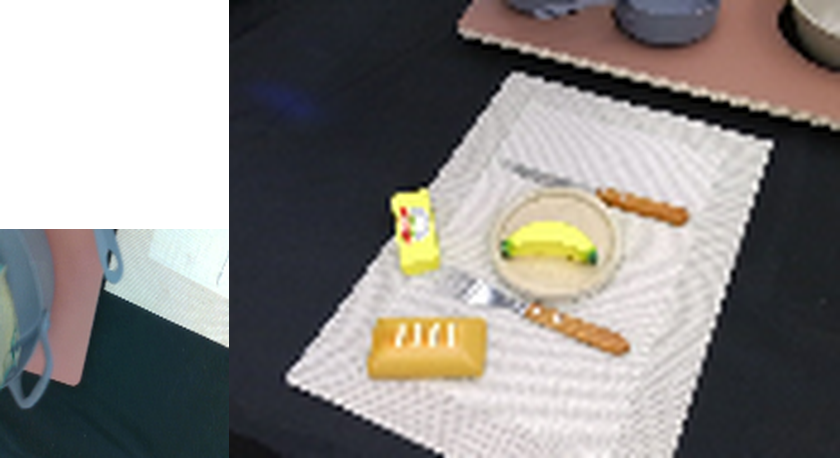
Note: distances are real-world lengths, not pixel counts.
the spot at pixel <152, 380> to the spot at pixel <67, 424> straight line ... 14.9 cm.
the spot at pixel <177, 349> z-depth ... 32.3 cm.
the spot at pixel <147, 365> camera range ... 33.0 cm.
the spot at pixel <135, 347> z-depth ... 32.3 cm.
